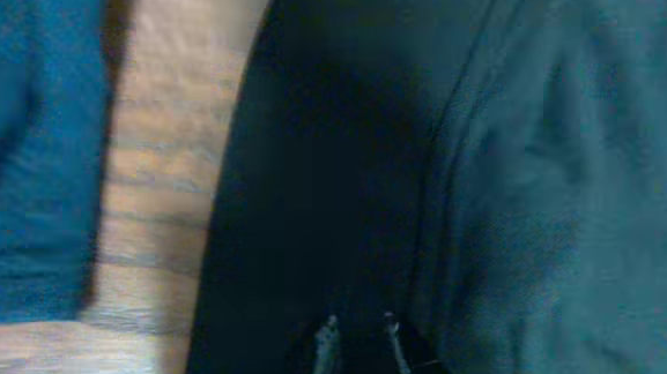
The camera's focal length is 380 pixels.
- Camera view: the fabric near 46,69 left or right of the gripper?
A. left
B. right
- A. left
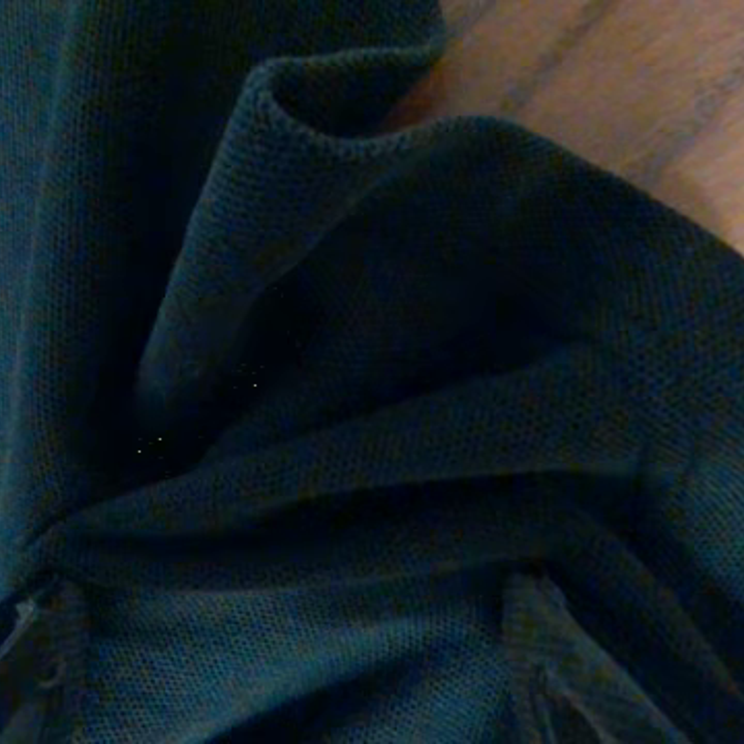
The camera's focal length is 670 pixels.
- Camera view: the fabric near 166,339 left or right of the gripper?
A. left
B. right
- A. left
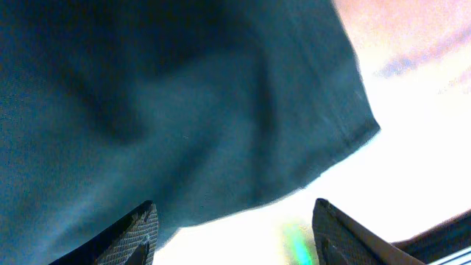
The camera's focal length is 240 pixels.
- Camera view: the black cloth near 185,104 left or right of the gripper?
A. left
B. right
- A. left
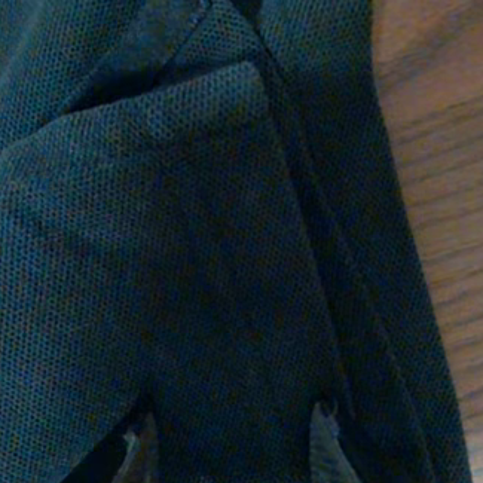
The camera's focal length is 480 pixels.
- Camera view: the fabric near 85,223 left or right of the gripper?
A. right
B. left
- B. left
